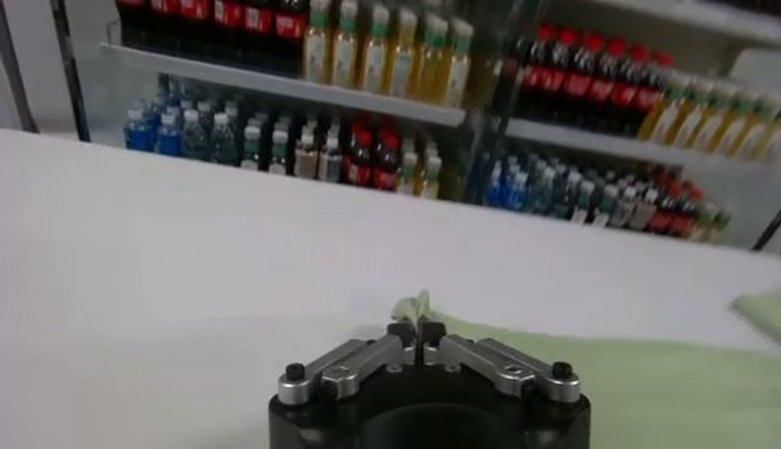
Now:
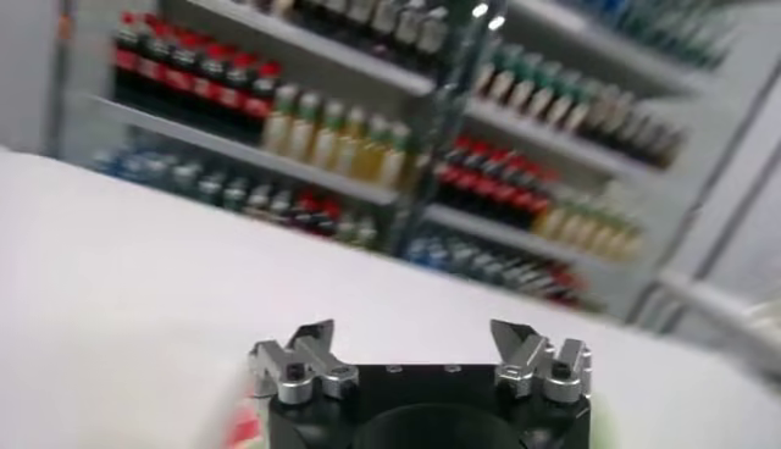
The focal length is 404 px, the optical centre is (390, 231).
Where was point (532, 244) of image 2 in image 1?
[640, 153]
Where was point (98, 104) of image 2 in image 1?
[115, 53]
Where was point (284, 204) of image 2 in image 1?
[335, 141]
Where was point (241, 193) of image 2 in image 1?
[284, 135]
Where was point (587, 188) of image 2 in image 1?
[709, 69]
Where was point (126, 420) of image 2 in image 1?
out of view
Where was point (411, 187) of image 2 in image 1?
[487, 99]
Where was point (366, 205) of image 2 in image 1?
[430, 128]
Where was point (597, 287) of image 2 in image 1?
[718, 194]
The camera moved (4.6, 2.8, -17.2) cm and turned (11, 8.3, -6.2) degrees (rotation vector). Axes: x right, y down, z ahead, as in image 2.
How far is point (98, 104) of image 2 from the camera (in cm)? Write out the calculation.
In image 1: (115, 53)
Lens distortion: small
Corrected for the turn = (115, 53) rotated by (-11, -8.3, 6.2) degrees = (64, 93)
Parallax in x = 64 − 98 = -34 px
Pixels from centre = 64 − 390 = -326 px
Depth = (focal length × move right − pixels from centre × move ahead) / parallax = (404 × 4.6 − (-326) × (-17.2)) / (-34) = (1858.4 − 5607.2) / (-34) = -3748.8 / (-34) = 110.3 cm
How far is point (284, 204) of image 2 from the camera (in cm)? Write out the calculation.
In image 1: (335, 141)
Lens distortion: small
Corrected for the turn = (335, 141) rotated by (-11, -8.3, 6.2) degrees = (282, 210)
Parallax in y = 210 − 204 = 6 px, too small to triangulate
Estimated depth ≈ 128.6 cm
